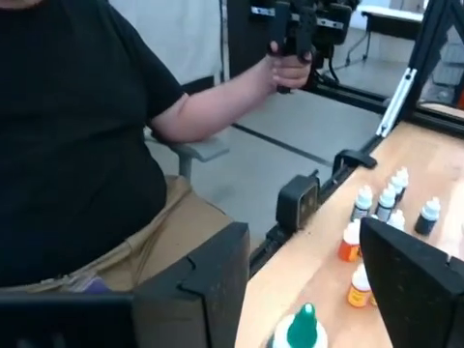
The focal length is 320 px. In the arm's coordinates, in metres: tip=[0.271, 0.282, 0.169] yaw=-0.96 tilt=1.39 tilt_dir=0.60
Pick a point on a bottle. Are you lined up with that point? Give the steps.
Bottle: pixel (430, 212)
Spot straight below the gripper: below the image
Offset right in the image ≈ 0.175 m
Offset up in the image ≈ 0.201 m
Image right, in the arm's axes = (cos(yaw), sin(yaw)) = (cos(-0.96), sin(-0.96)) = (0.574, -0.819)
Image up, in the arm's axes = (-sin(yaw), cos(yaw)) = (0.819, 0.574)
Move = offset right × image right + offset up × image up = 0.175 × (0.574, -0.819) + 0.201 × (0.819, 0.574) = (0.265, -0.028) m
New position = tip + move = (0.271, 0.282) + (0.265, -0.028) = (0.536, 0.254) m
Distance to move = √(0.265² + (-0.028)²) = 0.266 m
Lined up (within 0.02 m)? 0.266 ≥ 0.02, so no
